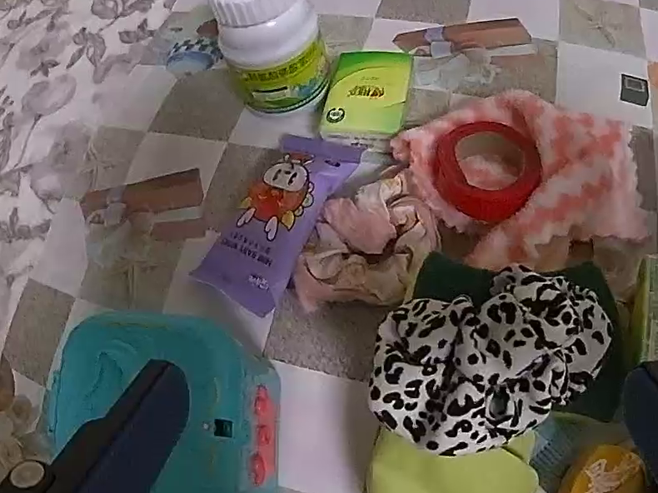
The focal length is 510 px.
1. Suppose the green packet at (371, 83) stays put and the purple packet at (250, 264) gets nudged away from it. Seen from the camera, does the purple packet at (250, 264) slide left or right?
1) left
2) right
1
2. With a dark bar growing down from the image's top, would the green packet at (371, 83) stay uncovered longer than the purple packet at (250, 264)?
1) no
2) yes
1
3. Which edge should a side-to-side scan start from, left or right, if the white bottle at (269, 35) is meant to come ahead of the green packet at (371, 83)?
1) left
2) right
1
